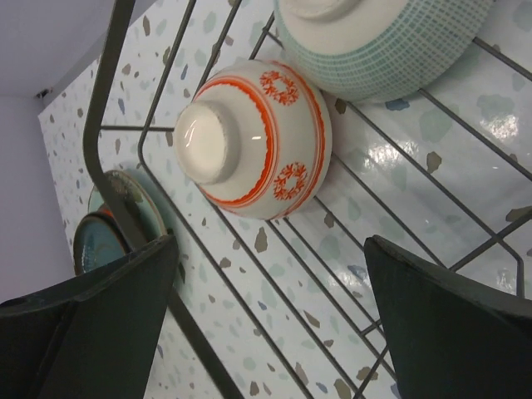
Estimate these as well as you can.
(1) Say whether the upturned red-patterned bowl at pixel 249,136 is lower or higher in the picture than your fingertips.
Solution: higher
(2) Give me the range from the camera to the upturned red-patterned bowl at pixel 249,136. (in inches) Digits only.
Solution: 7.2
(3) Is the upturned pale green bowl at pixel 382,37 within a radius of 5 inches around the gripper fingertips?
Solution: yes
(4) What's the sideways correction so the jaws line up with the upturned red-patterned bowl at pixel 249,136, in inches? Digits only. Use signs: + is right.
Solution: -0.5
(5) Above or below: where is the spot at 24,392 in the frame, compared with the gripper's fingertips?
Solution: below
